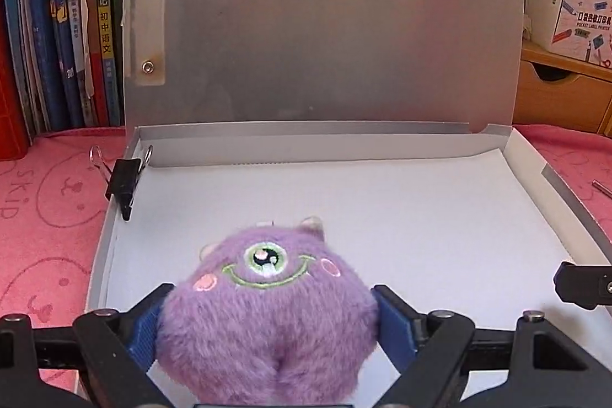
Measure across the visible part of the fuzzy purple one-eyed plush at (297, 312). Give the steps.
True size ≈ 6.7 cm
Endpoints: (161, 312), (377, 312)
Size in the image = 377 - 161 = 216 px
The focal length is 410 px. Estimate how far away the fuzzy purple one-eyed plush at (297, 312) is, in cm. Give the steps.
Depth = focal length · true size / size in the image = 410 · 6.7 / 216 = 12.7 cm
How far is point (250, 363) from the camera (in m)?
0.110
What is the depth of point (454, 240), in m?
0.241
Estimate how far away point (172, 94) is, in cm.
27.6
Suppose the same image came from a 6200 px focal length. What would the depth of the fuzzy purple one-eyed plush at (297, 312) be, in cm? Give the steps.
Depth = focal length · true size / size in the image = 6200 · 6.7 / 216 = 192.3 cm
